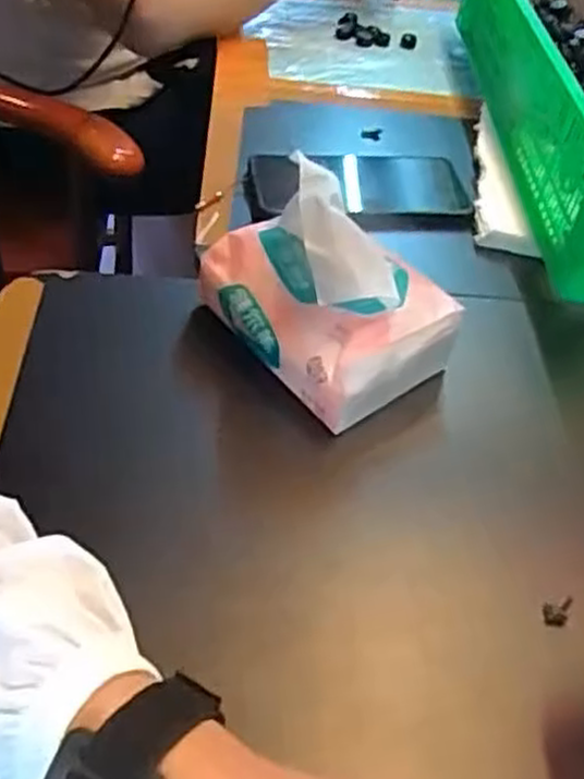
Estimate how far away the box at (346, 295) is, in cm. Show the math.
Endpoints: (239, 227), (407, 393)
Real span ≈ 13.8 cm
Span in pixels = sqrt((407 - 239)^2 + (393 - 227)^2) = 236 px
Focal length ≈ 820 px
Depth = focal length * real span / span in pixels = 820 * 13.8 / 236 = 47.9 cm
